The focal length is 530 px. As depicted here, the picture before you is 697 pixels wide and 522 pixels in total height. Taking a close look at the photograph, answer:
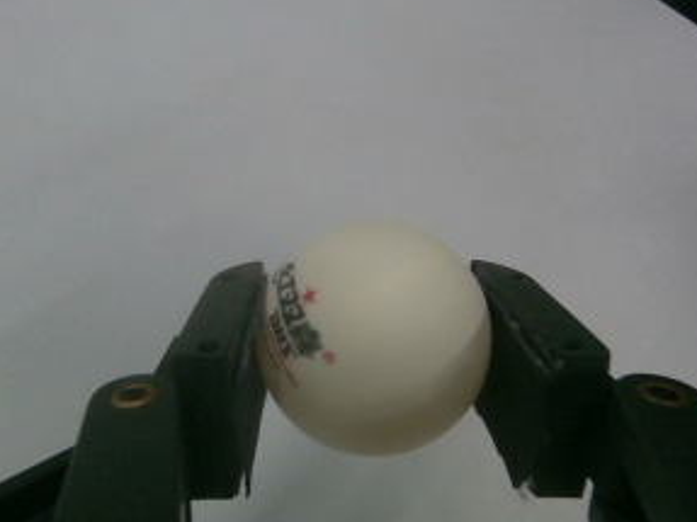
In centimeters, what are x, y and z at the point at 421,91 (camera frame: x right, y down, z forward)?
(3.7, -8.8, 27.7)

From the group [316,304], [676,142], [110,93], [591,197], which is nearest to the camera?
[316,304]

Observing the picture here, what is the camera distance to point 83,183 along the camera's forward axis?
0.629 feet

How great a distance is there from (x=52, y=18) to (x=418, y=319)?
0.806ft

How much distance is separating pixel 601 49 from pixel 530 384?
351 mm

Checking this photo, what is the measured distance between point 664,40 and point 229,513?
1.352 ft

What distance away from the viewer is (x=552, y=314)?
0.073 metres

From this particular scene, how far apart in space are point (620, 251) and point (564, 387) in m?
0.217

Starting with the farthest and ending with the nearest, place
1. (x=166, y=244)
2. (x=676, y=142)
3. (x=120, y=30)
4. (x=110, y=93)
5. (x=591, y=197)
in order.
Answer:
1. (x=676, y=142)
2. (x=591, y=197)
3. (x=120, y=30)
4. (x=110, y=93)
5. (x=166, y=244)

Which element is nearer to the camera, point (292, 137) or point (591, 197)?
point (292, 137)

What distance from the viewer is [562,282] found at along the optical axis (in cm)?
23.4

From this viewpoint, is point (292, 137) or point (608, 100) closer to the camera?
point (292, 137)

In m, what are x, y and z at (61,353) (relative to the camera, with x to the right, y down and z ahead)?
(-0.089, 0.029, 0.158)

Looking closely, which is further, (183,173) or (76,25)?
(76,25)

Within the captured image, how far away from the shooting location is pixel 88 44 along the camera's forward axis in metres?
0.228

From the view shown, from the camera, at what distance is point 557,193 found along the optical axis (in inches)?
10.40

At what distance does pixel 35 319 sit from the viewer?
0.161m

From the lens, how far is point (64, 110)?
0.207 meters

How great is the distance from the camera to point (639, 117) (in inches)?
12.63

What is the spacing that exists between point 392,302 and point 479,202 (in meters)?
0.188

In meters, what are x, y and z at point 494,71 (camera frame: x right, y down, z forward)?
(0.082, -0.107, 0.305)

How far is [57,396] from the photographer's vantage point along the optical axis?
151mm

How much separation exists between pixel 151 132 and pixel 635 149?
25.6 centimetres
